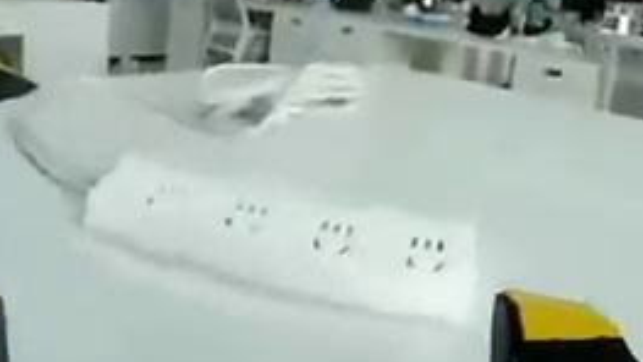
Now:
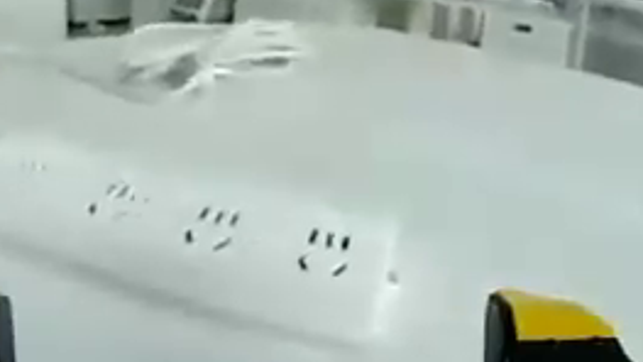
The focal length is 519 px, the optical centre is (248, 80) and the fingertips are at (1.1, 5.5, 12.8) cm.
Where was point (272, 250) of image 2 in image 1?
[382, 253]
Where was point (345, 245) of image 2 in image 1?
[441, 248]
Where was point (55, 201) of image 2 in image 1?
[182, 216]
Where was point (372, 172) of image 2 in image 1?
[438, 193]
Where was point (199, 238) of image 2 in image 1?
[324, 245]
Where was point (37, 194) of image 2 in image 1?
[165, 211]
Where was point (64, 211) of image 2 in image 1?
[198, 225]
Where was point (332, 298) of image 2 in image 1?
[432, 290]
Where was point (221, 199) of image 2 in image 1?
[332, 215]
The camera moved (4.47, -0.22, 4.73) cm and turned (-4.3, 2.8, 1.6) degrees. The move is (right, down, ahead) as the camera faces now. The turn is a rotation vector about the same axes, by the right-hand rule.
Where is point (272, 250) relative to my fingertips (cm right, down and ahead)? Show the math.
In image 1: (382, 253)
Lens distortion: too large to triangulate
Depth by eye ≈ 18.5 cm
Right of the camera ≈ 0.9 cm
Down from the camera ≈ 6.3 cm
Offset = (right, down, depth) − fingertips = (0.9, 6.3, 18.5) − (1.1, 5.5, 12.8) = (-0.2, 0.8, 5.7) cm
Between the fingers? no
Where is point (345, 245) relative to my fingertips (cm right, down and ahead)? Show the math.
In image 1: (441, 248)
Lens distortion: too large to triangulate
Depth by eye ≈ 18.6 cm
Right of the camera ≈ 3.7 cm
Down from the camera ≈ 6.2 cm
Offset = (right, down, depth) − fingertips = (3.7, 6.2, 18.6) − (1.1, 5.5, 12.8) = (2.6, 0.7, 5.8) cm
Between the fingers? no
